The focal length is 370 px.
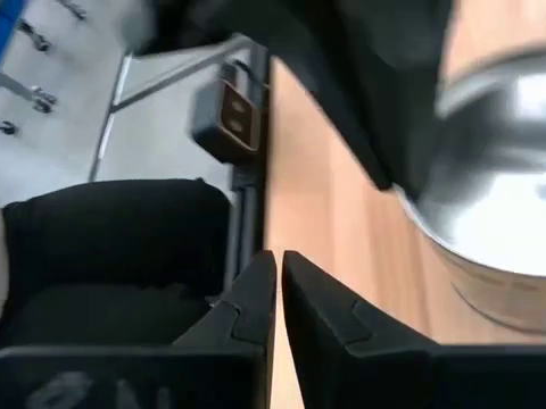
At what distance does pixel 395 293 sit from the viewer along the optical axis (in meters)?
0.192

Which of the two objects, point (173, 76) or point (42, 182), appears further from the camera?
point (42, 182)

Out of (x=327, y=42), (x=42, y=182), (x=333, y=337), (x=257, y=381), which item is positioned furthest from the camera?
(x=42, y=182)

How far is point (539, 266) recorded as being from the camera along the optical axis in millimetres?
100

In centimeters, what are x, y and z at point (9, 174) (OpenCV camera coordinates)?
(-210.5, -24.1, 278.8)

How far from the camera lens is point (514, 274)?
97mm

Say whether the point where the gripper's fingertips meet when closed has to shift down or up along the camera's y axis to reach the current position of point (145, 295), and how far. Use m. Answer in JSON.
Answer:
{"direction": "down", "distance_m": 0.108}

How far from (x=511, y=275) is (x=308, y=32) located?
8.6 cm

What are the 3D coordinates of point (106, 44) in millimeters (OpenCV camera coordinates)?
(-1340, -1284, 2859)

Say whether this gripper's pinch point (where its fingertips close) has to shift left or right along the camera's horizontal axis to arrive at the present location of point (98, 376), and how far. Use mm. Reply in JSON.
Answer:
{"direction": "left", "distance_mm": 19}

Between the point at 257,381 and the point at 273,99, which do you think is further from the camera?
the point at 273,99

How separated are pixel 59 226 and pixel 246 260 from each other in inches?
17.11

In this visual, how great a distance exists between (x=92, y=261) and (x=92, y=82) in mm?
2625

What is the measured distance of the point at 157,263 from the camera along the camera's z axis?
20.17 inches

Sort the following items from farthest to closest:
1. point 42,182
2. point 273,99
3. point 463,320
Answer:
point 42,182 > point 273,99 > point 463,320

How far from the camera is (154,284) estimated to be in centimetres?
51.3

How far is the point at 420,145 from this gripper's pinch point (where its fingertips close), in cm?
5.5

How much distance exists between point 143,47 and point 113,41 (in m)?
3.161

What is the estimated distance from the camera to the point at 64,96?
2874mm

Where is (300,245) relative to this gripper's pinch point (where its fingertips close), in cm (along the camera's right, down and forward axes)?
(1.4, 0.7, 12.3)

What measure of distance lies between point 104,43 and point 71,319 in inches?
118.55

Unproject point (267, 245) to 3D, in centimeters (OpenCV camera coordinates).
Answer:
(-0.4, 2.7, 24.5)

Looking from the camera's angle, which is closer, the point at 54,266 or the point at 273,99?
the point at 273,99

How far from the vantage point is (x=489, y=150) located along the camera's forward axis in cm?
12.1

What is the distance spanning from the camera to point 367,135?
0.117m

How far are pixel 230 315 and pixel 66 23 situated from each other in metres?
4.597

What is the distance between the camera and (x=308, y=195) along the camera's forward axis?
24.5cm
